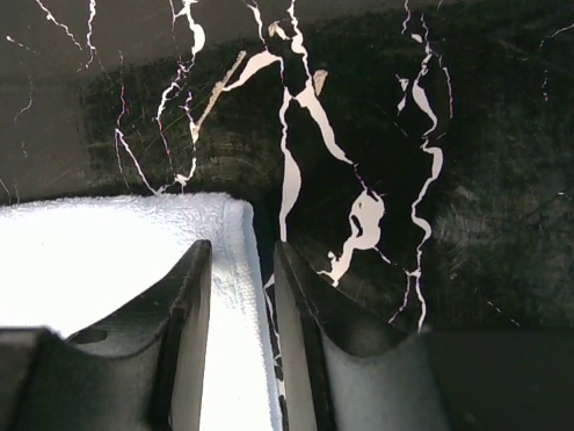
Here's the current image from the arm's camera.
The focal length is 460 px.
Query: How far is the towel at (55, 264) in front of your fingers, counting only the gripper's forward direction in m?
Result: about 0.018 m
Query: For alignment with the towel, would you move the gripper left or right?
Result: left
